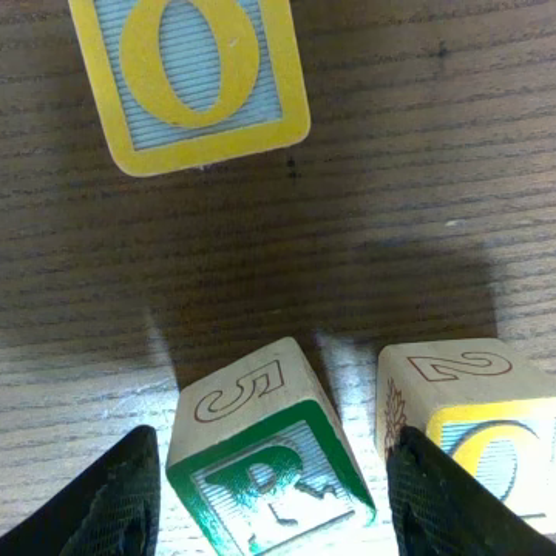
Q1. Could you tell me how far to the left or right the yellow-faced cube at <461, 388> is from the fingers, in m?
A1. Right 0.038 m

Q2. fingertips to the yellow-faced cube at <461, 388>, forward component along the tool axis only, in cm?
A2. 0.7 cm

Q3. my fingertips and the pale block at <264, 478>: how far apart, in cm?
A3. 0.5 cm

